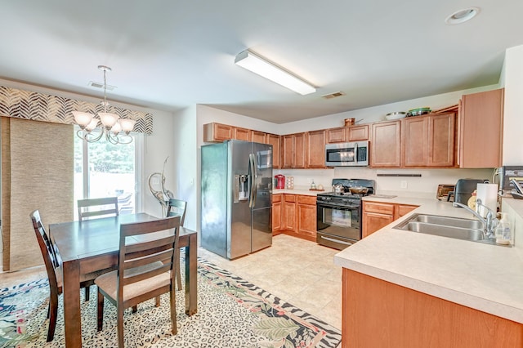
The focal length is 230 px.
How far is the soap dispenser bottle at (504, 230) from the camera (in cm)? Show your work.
Opposite edges: (502, 212), (504, 245)
Real size ≈ 18.8 cm
Size in pixels = √((504 - 502)² + (245 - 212)²) = 33 px
Depth = focal length · real size / size in pixels = 230 · 18.8 / 33 = 131.0 cm
